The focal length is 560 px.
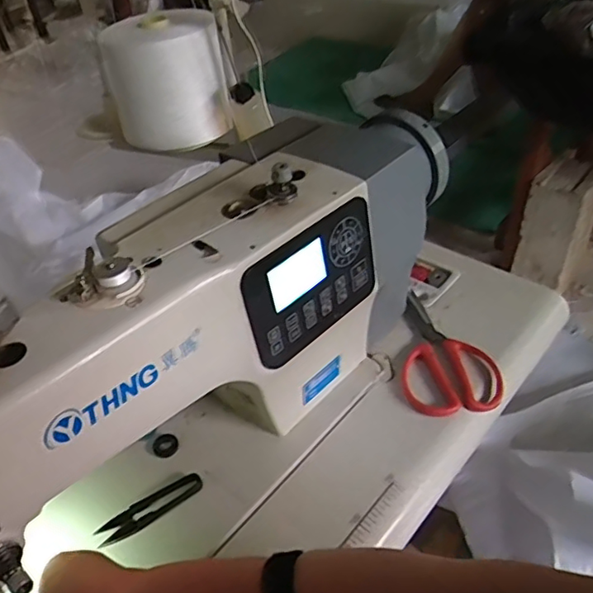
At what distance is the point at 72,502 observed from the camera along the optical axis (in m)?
0.517

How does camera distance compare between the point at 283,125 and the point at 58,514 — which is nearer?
the point at 58,514

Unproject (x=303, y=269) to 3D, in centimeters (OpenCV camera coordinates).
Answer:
(0.6, -2.2, 46.7)

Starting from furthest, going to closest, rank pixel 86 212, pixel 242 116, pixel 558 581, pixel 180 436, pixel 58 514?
1. pixel 86 212
2. pixel 242 116
3. pixel 180 436
4. pixel 58 514
5. pixel 558 581

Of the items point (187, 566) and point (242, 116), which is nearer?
point (187, 566)

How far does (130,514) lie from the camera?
0.510 m

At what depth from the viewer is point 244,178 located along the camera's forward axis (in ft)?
1.670

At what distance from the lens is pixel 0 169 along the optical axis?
1996 millimetres

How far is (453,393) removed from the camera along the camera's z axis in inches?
22.98

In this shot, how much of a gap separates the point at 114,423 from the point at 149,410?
1.06 inches

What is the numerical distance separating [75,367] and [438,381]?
38.6 cm

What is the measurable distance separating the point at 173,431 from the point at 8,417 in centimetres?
26.3

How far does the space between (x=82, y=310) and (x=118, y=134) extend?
58.8 cm

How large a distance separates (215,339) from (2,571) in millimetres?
201

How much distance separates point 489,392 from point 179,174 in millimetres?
1577

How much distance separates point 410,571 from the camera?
0.319m

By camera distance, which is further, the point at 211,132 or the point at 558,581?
the point at 211,132

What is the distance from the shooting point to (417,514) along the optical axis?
1.688ft

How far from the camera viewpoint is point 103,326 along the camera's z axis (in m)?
0.367

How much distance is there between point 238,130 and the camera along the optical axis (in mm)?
824

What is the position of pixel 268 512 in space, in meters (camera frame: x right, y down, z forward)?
(-0.025, 0.194, 0.506)

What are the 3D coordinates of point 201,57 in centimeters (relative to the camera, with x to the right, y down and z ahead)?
(-12.7, -31.9, 75.1)

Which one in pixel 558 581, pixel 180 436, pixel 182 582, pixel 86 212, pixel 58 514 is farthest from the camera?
pixel 86 212
